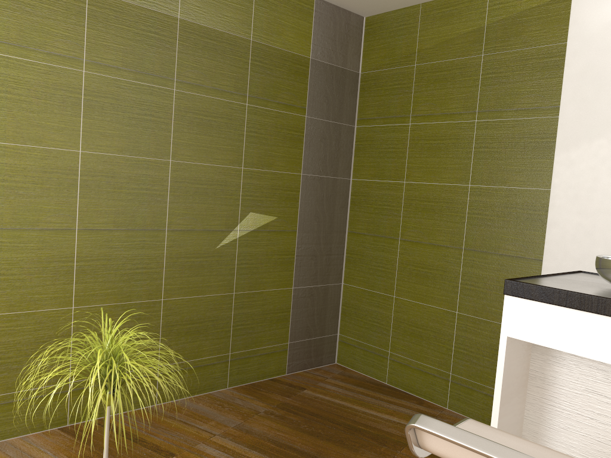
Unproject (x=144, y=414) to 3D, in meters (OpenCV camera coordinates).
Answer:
(-0.94, 1.09, 3.11)

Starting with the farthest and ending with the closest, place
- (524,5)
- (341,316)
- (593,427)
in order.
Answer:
(341,316)
(524,5)
(593,427)

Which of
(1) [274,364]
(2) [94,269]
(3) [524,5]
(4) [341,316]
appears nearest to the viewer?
(2) [94,269]

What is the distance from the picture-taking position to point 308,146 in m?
3.86

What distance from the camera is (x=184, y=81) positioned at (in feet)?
10.3

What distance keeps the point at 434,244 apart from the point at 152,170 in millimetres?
1905

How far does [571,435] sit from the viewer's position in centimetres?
186

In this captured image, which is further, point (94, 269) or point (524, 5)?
point (524, 5)

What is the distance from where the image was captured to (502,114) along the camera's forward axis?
10.7 ft

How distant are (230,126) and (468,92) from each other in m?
1.56

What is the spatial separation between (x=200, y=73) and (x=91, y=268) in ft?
4.31

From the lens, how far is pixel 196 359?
3.41 m

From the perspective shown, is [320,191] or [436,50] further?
[320,191]

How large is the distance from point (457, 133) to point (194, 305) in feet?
6.72

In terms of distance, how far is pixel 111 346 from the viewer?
1.89m

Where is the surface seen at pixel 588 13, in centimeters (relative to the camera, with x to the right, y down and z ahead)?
(155, -118, 290)

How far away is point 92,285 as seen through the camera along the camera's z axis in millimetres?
2907

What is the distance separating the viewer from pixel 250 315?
3.66m

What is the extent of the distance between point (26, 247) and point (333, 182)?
2.19 metres

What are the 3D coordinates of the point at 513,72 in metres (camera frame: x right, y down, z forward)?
(1.26, -0.95, 3.21)

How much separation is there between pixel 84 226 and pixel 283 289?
1504 millimetres

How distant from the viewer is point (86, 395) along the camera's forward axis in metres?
2.95

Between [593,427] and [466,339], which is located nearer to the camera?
[593,427]
